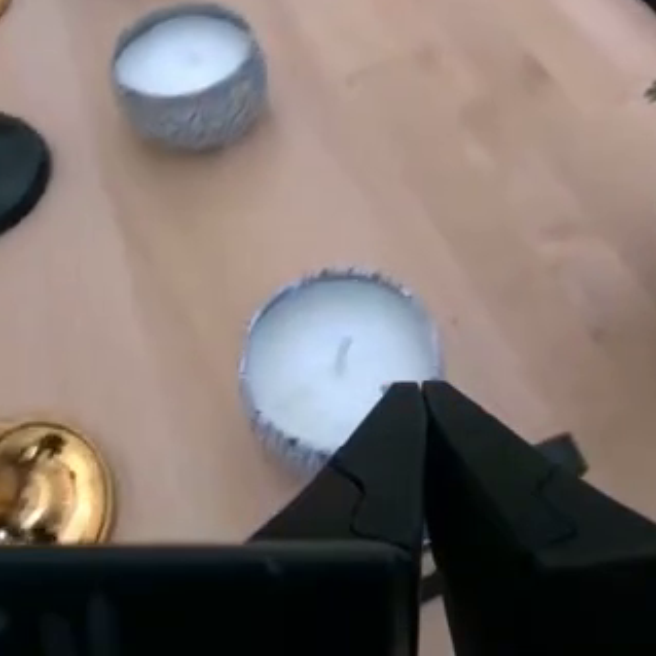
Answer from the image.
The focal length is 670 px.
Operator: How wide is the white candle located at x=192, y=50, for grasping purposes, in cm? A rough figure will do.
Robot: That'd be about 5 cm.
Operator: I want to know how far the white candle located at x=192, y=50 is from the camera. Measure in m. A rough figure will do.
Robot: Roughly 0.27 m.
